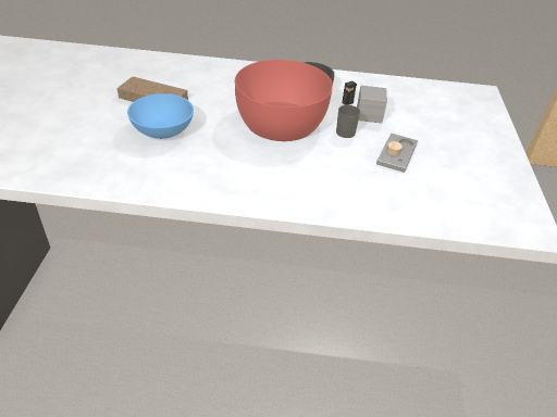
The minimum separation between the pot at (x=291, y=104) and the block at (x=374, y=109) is 7.0 centimeters.
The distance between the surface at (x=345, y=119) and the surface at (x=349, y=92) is 13.6 centimeters.
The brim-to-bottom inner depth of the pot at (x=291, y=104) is 9.3 centimeters.
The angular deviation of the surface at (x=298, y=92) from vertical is 21°.
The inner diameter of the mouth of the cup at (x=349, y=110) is 4.4 centimeters.
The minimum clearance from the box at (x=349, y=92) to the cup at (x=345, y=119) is 8.8 centimeters.
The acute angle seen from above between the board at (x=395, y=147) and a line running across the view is 66°.
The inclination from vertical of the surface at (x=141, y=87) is 89°.
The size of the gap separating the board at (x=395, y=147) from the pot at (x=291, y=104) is 13.8 centimeters.
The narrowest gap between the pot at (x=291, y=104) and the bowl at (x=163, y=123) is 8.9 centimeters.
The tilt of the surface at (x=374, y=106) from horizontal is 90°.
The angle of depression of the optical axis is 42°.
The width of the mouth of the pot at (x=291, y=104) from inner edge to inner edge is 19.9 centimeters.
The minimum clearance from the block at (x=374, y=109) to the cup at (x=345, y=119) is 3.5 centimeters.
